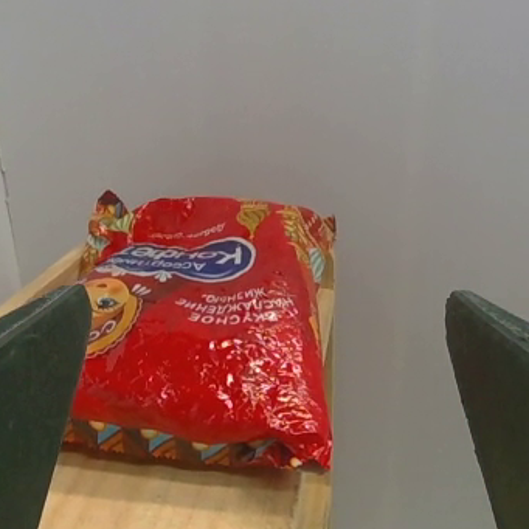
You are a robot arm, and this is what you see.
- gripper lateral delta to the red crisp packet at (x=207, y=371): left: 3 cm
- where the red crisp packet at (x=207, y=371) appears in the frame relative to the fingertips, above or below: below
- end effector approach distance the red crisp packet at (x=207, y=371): 6 cm
